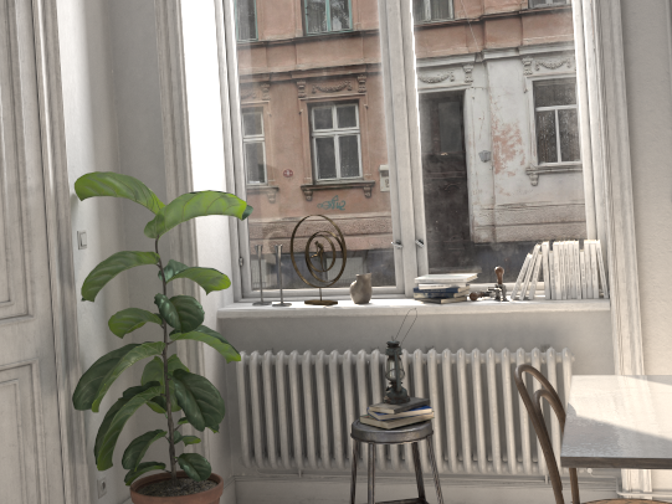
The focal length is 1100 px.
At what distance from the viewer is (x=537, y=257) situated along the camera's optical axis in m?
4.95

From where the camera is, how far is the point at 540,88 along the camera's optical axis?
5.10 meters

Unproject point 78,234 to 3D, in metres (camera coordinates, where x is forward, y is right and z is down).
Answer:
(4.65, -1.10, -0.07)

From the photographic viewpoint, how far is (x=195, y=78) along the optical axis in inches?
200

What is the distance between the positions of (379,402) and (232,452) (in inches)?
33.0

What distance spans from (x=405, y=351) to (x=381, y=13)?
63.0 inches

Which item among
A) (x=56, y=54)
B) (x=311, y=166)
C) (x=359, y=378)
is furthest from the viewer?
(x=311, y=166)

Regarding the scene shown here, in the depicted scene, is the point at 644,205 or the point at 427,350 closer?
the point at 644,205

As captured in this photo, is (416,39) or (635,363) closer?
(635,363)

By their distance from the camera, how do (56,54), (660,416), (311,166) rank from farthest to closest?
(311,166), (56,54), (660,416)

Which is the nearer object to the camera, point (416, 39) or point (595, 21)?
point (595, 21)

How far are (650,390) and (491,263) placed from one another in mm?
1521

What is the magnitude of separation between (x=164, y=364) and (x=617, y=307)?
1870mm

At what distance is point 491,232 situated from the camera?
17.1 feet

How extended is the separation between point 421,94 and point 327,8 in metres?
0.63

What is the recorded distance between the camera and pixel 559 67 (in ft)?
16.7

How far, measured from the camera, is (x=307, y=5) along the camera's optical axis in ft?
17.4

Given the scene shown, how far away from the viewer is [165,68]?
4.95 metres

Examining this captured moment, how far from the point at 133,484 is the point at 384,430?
1.08m

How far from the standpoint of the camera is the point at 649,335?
4.61 m

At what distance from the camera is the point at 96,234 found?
4825 millimetres

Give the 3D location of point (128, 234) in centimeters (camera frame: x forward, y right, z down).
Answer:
(510, -97, -8)

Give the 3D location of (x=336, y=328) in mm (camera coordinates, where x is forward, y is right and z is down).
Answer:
(5187, -3, 354)
